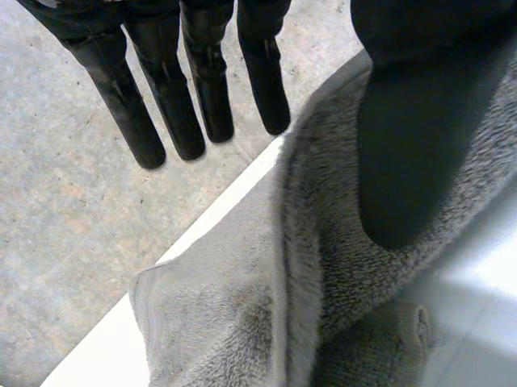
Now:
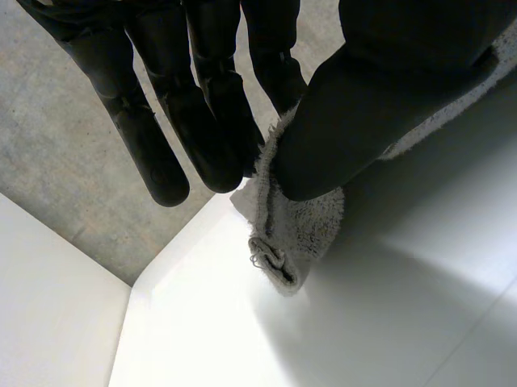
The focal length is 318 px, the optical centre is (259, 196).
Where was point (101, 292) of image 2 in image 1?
out of view
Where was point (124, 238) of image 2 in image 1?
[25, 340]
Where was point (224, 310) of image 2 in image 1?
out of view
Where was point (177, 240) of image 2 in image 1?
[87, 340]
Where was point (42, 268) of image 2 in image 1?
out of view
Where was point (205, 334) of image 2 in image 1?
out of view
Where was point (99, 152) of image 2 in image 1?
out of view
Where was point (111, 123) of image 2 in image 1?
[16, 210]
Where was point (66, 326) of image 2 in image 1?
out of view
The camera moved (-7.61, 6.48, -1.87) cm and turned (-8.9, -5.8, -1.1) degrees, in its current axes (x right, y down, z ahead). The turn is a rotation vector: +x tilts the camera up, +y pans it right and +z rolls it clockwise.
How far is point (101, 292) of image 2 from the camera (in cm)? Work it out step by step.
Match in image 1: out of view, so can't triangulate
Depth by eye ≈ 51.8 cm
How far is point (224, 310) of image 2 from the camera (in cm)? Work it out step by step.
Match in image 1: out of view, so can't triangulate
Depth by eye ≈ 28.3 cm
